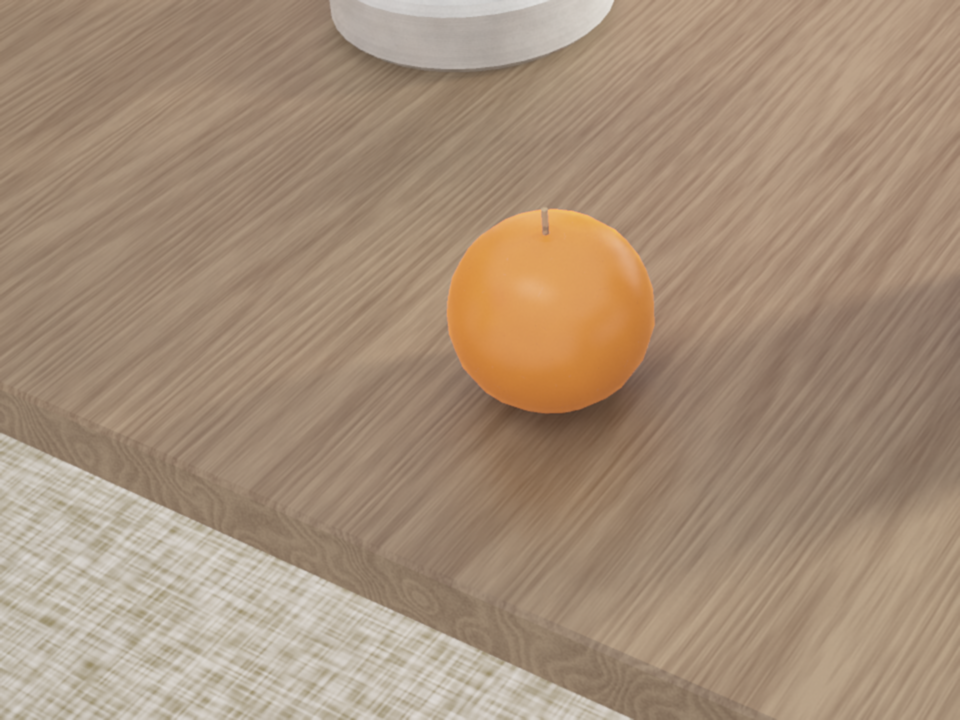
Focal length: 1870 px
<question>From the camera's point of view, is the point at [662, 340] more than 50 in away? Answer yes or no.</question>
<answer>No.</answer>
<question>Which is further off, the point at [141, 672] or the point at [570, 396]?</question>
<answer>The point at [141, 672].</answer>
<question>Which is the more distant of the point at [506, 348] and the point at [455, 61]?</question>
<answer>The point at [455, 61].</answer>
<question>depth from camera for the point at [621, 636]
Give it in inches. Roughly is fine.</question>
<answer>24 in.</answer>
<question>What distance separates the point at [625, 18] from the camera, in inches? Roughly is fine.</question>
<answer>36 in.</answer>
